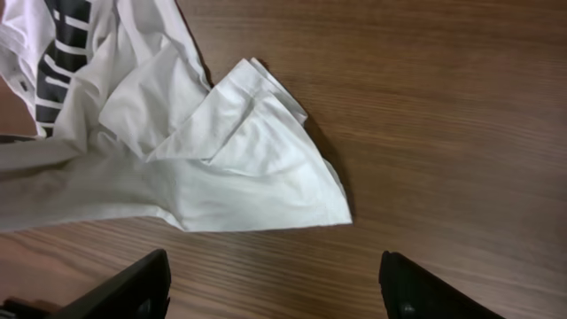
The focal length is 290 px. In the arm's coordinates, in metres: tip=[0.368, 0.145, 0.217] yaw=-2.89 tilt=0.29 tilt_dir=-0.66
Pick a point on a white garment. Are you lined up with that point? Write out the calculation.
White garment: pixel (168, 149)
Spot straight below the gripper: (318, 154)
Offset right in the picture: about -0.175 m
Offset up in the picture: about -0.002 m
Picture right, in the arm's axes = (cos(yaw), sin(yaw)) = (cos(-2.89), sin(-2.89)) = (-0.969, -0.249)
Picture up, in the arm's axes = (-sin(yaw), cos(yaw)) = (0.249, -0.969)
Move = offset right * picture right + offset up * picture up = -0.175 * (-0.969, -0.249) + (-0.002) * (0.249, -0.969) = (0.169, 0.046) m
New position = tip + move = (0.368, 0.145) + (0.169, 0.046) = (0.537, 0.191) m
Distance to move = sqrt(0.169^2 + 0.046^2) = 0.175 m
Lined up (within 0.02 m)? 0.175 >= 0.02, so no
